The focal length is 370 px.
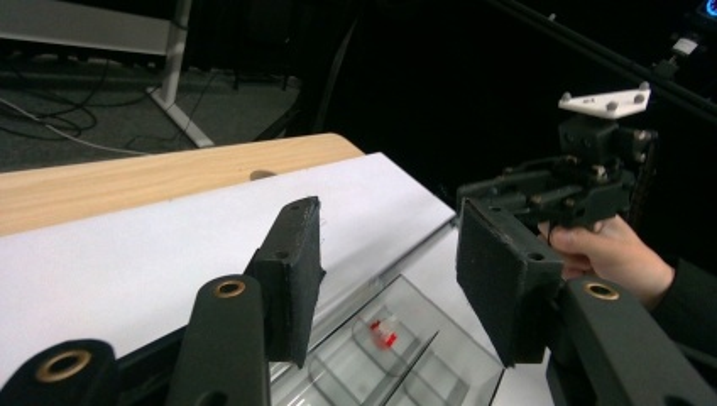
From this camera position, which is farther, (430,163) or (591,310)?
(430,163)

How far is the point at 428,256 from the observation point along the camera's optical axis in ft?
1.582

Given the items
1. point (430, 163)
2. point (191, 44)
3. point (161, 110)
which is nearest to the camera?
point (430, 163)

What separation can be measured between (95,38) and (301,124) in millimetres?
846

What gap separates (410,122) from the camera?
1341 millimetres

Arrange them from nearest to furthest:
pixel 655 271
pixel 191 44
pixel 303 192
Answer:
pixel 655 271, pixel 303 192, pixel 191 44

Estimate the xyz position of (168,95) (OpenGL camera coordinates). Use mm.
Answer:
(-891, 504, -1707)

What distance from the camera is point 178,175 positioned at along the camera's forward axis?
428mm

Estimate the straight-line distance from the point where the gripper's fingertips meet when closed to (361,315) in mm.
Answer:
229

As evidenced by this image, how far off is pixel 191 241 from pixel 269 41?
92.94 inches

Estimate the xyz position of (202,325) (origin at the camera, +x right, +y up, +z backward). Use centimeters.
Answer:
(-2.5, -1.9, -5.8)

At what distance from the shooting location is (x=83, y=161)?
1.283 meters

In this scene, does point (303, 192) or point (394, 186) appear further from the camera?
point (394, 186)

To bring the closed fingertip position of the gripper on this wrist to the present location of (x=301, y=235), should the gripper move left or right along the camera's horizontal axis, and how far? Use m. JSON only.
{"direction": "left", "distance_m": 0.022}

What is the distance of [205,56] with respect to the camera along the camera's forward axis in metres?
2.169

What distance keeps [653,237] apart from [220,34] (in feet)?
7.417

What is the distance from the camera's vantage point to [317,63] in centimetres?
153.6

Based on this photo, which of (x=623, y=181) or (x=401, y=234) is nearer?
(x=623, y=181)

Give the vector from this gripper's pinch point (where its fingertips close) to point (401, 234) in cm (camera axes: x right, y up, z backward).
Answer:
(4.8, -3.4, -38.1)

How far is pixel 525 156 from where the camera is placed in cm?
114.8

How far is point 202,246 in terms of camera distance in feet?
1.101

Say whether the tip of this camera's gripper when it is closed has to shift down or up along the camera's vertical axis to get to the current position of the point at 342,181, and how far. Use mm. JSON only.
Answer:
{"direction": "up", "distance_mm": 39}

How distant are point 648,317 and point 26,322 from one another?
0.313m

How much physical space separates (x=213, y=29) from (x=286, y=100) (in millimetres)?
588

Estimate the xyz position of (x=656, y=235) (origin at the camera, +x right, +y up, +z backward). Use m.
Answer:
(0.820, -0.090, -1.002)

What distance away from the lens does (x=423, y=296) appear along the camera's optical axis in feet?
1.135

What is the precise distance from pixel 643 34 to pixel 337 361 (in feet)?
3.834
